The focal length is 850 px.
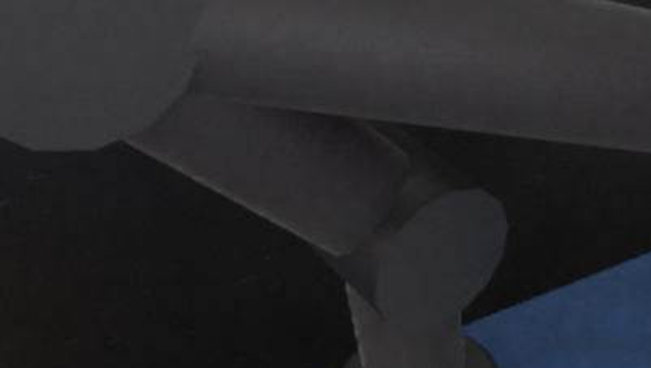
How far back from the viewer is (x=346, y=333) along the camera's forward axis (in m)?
0.77

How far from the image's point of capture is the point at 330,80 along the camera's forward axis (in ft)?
0.86

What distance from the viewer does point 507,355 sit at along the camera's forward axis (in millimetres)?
494

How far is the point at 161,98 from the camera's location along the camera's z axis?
25.1cm

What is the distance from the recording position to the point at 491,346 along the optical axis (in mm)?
502

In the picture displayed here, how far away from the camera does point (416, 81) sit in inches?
10.54
